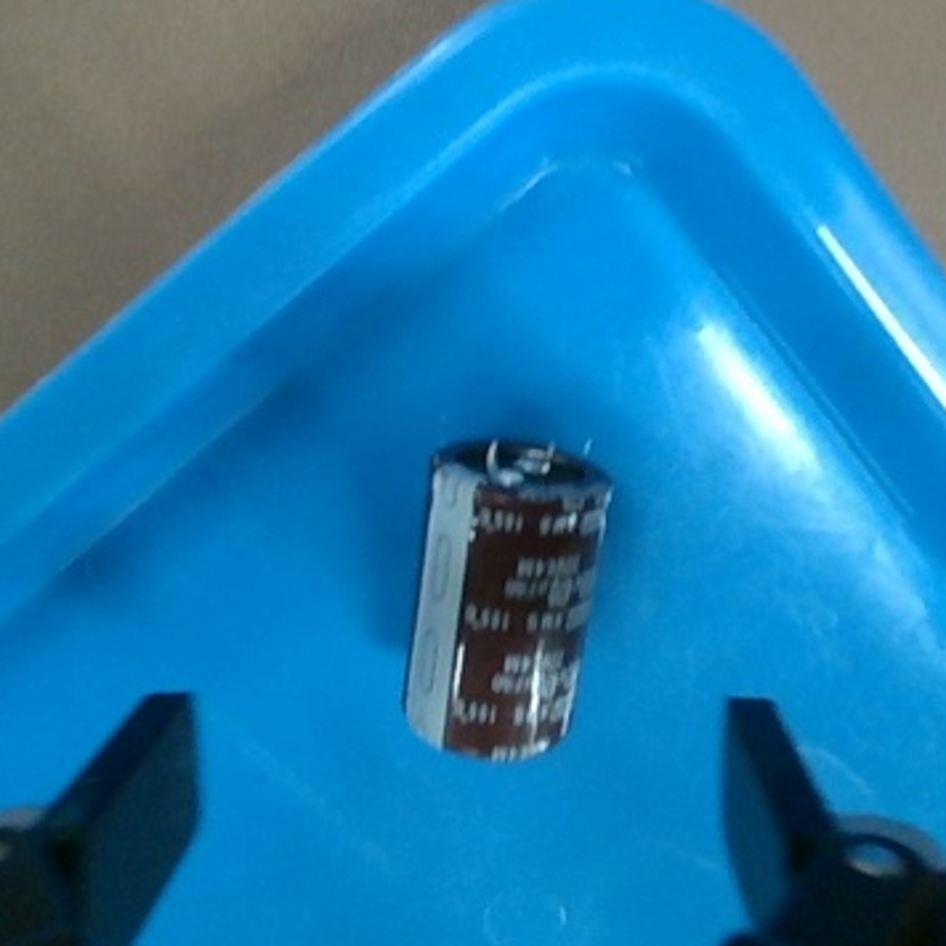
the dark brown cylindrical electrolytic capacitor relative to the jaws, all three axes please
Roughly is fine. right: 1 cm, then up: 3 cm, then back: 0 cm
